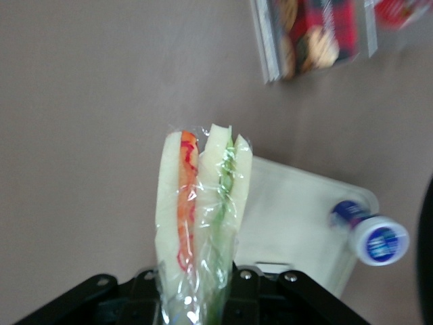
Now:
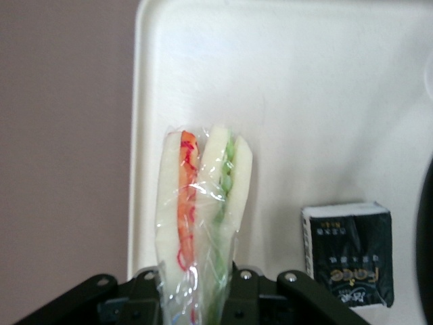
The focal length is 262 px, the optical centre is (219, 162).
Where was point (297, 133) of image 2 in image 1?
[262, 228]
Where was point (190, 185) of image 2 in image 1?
moved
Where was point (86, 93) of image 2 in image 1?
[154, 186]
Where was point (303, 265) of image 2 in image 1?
hidden
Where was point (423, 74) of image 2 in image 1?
[324, 211]
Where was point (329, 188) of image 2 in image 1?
[273, 256]
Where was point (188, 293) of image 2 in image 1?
moved
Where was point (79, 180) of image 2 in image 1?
[138, 230]
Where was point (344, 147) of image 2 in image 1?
[283, 238]
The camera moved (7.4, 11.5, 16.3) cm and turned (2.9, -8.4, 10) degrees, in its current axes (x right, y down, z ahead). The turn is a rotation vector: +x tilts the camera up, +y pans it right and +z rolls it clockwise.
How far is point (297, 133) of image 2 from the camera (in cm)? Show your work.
In image 1: (262, 228)
Lens distortion: small
Corrected for the turn = (262, 228) rotated by (-2.9, 8.4, -10) degrees = (316, 233)
Disparity in y = 233 − 133 = 100 px
Pixels from centre = 233 − 162 = 71 px
Depth = (focal length × move down − pixels from centre × move ahead) ÷ disparity = (262 × 11.5 − 71 × 16.3) ÷ 100 = (3013 − 1157.3) ÷ 100 = 1855.7 ÷ 100 = 18.6 cm
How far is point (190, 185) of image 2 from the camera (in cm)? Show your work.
In image 1: it moved, so can't triangulate
Depth ≈ 13.6 cm
